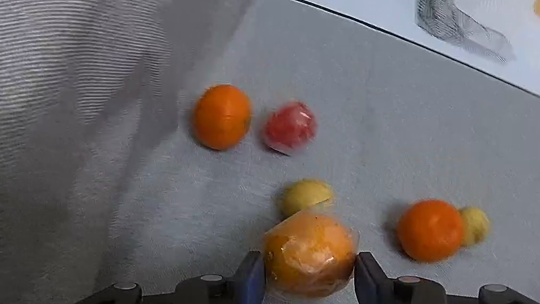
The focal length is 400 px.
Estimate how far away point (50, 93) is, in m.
0.095
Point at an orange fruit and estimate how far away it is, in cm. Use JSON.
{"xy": [224, 108], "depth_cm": 21.6}
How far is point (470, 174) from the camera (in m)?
0.276
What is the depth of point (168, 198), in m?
0.203
